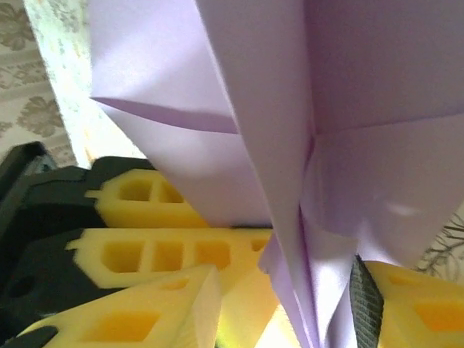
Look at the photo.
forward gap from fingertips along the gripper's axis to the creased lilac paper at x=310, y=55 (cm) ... 2.6
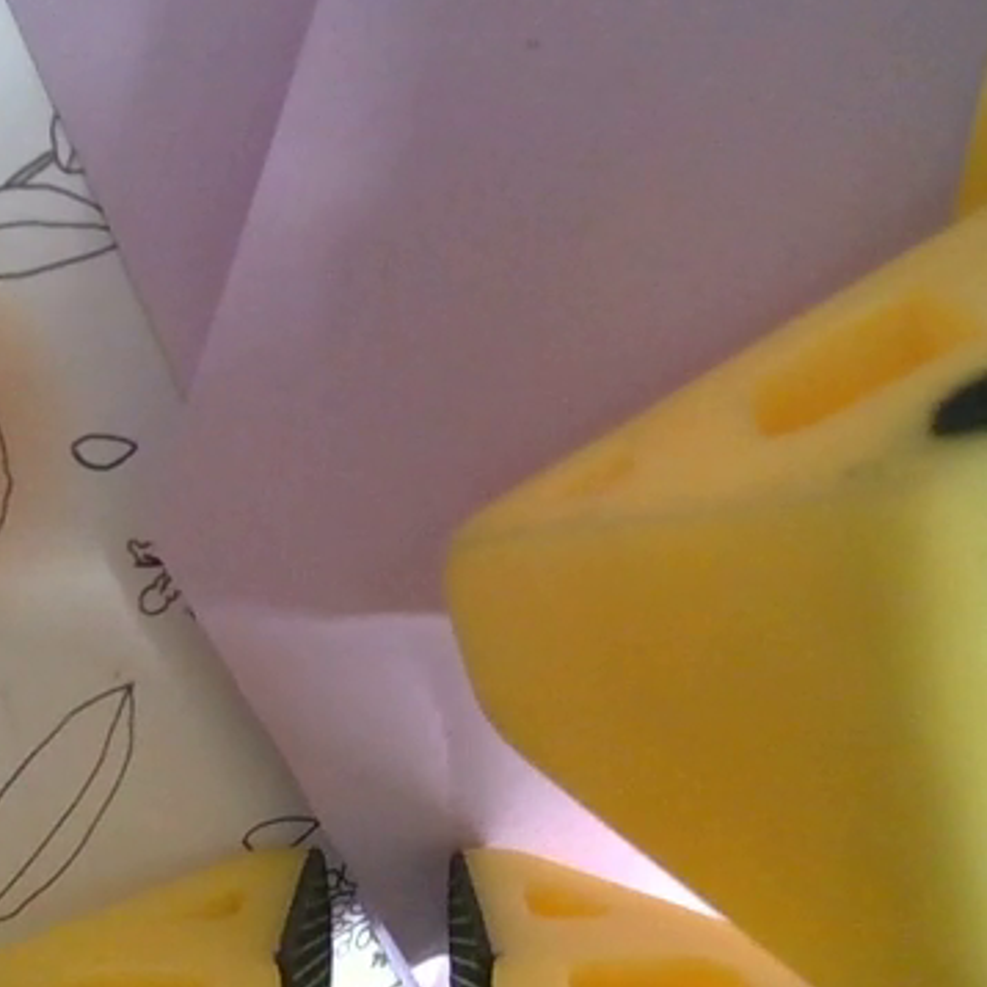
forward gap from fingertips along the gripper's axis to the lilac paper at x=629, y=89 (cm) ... 0.8
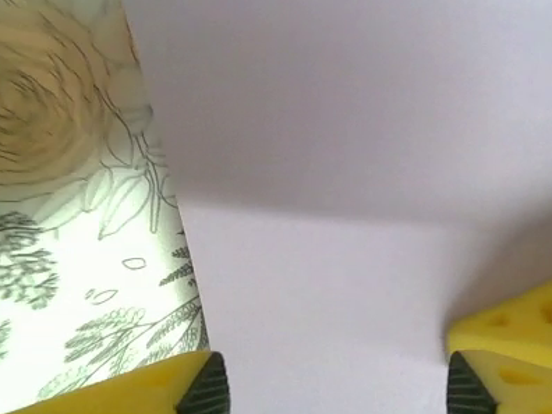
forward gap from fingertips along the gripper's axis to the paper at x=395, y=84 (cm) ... 3.3
